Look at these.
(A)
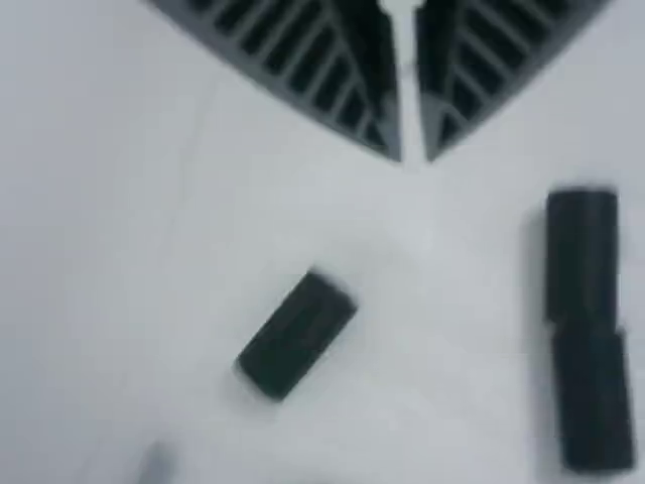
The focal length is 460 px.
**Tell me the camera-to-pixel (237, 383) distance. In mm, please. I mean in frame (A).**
270

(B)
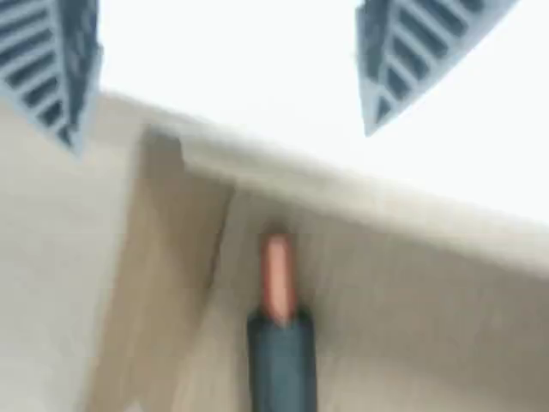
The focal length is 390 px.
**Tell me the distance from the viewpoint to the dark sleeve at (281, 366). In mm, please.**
169

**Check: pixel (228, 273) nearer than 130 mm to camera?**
no

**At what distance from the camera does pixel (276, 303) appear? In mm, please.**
178

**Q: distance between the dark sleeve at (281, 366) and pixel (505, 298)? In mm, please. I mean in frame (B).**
106

